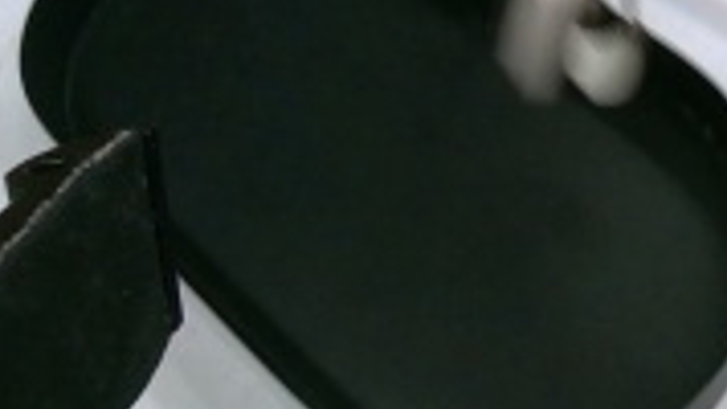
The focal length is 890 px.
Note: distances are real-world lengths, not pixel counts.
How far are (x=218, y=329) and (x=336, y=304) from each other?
0.040 metres

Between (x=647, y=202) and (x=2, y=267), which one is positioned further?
(x=647, y=202)

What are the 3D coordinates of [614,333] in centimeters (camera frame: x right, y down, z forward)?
(7.4, 3.8, 25.7)

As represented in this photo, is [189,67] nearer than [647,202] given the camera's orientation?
No

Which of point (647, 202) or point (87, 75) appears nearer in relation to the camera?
point (647, 202)

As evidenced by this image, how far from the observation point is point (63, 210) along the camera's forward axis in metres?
0.079

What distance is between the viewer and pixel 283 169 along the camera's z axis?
0.319m

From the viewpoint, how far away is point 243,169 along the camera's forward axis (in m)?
0.324

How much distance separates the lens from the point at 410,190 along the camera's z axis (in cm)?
30.0

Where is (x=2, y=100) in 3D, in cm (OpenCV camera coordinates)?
(-14.2, -4.3, 37.7)

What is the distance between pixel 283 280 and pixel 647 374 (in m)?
0.119

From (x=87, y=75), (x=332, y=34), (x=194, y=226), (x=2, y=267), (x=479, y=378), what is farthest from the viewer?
(x=87, y=75)

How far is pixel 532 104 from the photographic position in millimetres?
301

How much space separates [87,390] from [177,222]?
23.8 cm

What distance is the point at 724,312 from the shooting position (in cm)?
24.9

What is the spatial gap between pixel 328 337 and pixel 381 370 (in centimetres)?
2.1

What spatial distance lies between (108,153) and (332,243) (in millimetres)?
213

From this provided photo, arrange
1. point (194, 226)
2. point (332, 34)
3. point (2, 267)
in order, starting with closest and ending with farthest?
1. point (2, 267)
2. point (194, 226)
3. point (332, 34)

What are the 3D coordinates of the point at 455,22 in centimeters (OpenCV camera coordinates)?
(3.5, -6.8, 32.7)

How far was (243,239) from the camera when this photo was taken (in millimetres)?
310

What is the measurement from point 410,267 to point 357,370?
0.116 ft

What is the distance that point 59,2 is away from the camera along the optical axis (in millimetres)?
367

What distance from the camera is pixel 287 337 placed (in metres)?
0.288
